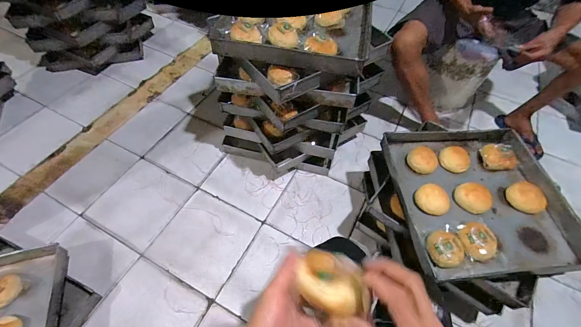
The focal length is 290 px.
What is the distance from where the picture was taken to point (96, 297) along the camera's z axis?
2.842 feet

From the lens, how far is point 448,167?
2.930ft

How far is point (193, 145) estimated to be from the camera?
49.11 inches

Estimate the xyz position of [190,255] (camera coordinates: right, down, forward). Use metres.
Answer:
(-0.345, 0.317, 0.983)

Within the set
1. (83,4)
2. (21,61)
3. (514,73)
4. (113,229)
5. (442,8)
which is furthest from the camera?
(514,73)

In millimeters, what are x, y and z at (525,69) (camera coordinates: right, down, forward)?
(1393, -559, 1692)

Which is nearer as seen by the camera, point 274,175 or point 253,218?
point 253,218

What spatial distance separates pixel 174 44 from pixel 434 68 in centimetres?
144.2

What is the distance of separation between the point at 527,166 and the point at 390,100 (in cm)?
66.7

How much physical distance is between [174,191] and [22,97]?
3.004 feet

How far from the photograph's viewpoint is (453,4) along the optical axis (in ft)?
3.502

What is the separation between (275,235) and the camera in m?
1.016

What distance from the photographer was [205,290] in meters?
0.907

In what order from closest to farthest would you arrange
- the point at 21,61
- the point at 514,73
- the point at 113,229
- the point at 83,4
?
1. the point at 113,229
2. the point at 83,4
3. the point at 21,61
4. the point at 514,73

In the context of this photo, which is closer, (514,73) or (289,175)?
(289,175)

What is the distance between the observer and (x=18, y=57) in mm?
1462

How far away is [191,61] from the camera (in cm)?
158.5

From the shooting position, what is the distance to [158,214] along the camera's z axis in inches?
41.04

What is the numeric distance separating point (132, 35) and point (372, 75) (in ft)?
4.328

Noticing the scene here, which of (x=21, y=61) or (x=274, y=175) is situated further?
(x=21, y=61)

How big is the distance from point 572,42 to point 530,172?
1.967 ft

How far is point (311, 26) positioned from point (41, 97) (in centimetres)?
131.5

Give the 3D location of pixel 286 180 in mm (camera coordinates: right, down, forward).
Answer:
(-17, 67, 1147)
